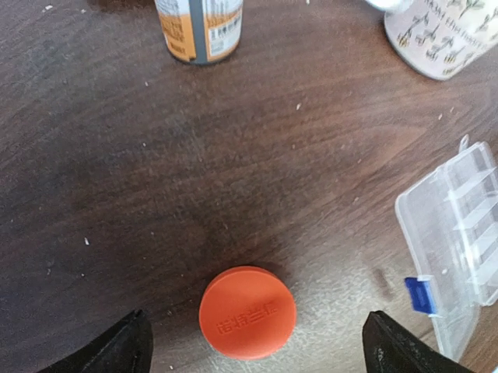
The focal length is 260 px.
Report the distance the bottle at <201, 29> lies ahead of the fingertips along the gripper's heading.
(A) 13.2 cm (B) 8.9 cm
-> (B)
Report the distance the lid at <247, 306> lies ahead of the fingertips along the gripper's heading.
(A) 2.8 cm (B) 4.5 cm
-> (A)
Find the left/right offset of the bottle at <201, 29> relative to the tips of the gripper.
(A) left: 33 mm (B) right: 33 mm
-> (A)
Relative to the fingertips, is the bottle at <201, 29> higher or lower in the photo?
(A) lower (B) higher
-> (B)
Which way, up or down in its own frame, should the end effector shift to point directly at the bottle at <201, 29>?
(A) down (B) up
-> (B)
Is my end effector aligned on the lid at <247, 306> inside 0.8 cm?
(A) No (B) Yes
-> (A)
